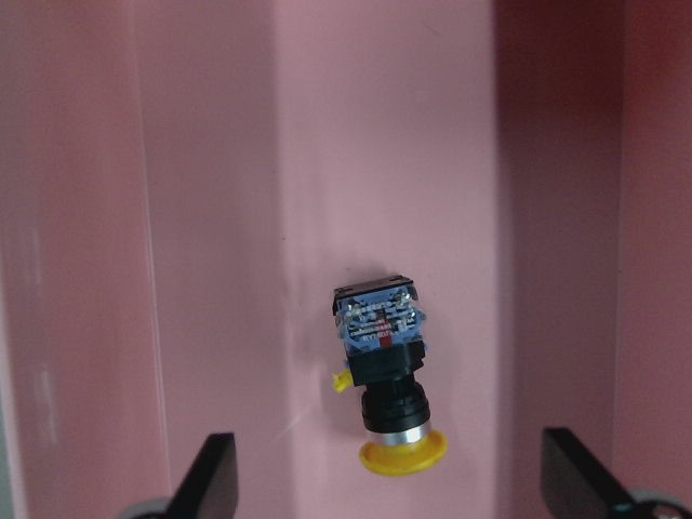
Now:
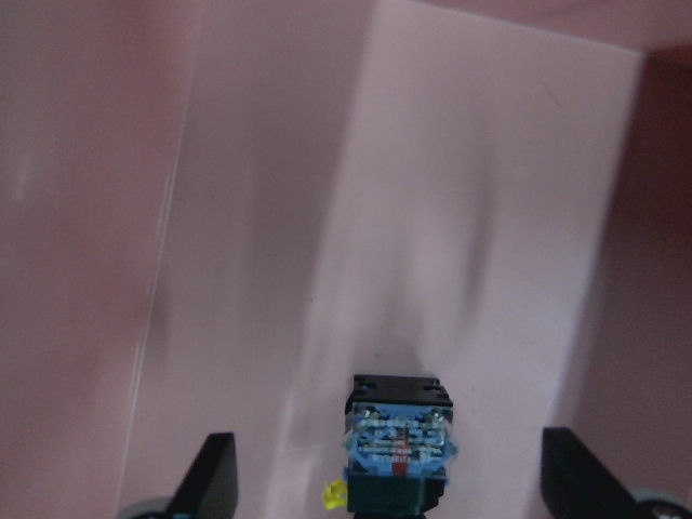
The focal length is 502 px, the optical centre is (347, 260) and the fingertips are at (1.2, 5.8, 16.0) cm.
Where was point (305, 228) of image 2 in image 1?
[264, 181]
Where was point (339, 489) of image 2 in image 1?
[345, 376]
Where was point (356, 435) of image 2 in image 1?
[345, 325]
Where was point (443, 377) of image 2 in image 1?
[404, 273]
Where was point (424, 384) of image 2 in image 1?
[389, 279]
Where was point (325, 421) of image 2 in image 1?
[321, 332]
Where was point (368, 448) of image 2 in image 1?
[357, 332]
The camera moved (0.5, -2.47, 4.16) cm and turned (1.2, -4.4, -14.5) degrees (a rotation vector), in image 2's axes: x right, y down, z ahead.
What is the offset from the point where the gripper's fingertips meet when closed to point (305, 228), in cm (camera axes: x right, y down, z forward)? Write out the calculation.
In image 1: (264, 181)
Lens distortion: small
Without the rotation = (264, 181) rotated by (-1.2, 4.4, 14.5) degrees = (324, 179)
Shift in y = 179 - 228 = -49 px
Pixels from centre = 179 - 260 = -81 px
Depth = (focal length * move down - pixels from centre * move ahead) / shift = (502 * (-2.47) - (-81) * 4.16) / (-49) = (-1239.94 - (-336.96)) / (-49) = -902.98 / (-49) = 18.4 cm
Right of the camera = (x - centre x) * depth / focal length = (305 - 347) * 18.4 / 502 = -1.5 cm
Down from the camera = (y - centre y) * depth / focal length = (228 - 260) * 18.4 / 502 = -1.2 cm
From the fingertips = (right, down, depth) - fingertips = (-1.5, -1.2, 18.4) - (1.2, 5.8, 16.0) = (-2.7, -7.0, 2.4) cm
Would closing now pinch that exact spot? no
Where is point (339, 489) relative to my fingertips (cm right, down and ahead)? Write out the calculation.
In image 1: (345, 376)
Lens distortion: small
Without the rotation = (345, 376) rotated by (-1.2, 4.4, 14.5) degrees = (353, 388)
Shift in y = 388 - 489 = -101 px
Pixels from centre = 388 - 260 = 128 px
Depth = (focal length * move down - pixels from centre * move ahead) / shift = (502 * (-2.47) - 128 * 4.16) / (-101) = (-1239.94 - 532.48) / (-101) = -1772.42 / (-101) = 17.5 cm
Right of the camera = (x - centre x) * depth / focal length = (339 - 347) * 17.5 / 502 = -0.3 cm
Down from the camera = (y - centre y) * depth / focal length = (489 - 260) * 17.5 / 502 = 8.0 cm
From the fingertips = (right, down, depth) - fingertips = (-0.3, 8.0, 17.5) - (1.2, 5.8, 16.0) = (-1.5, 2.2, 1.5) cm
Would closing now pinch that exact spot? no
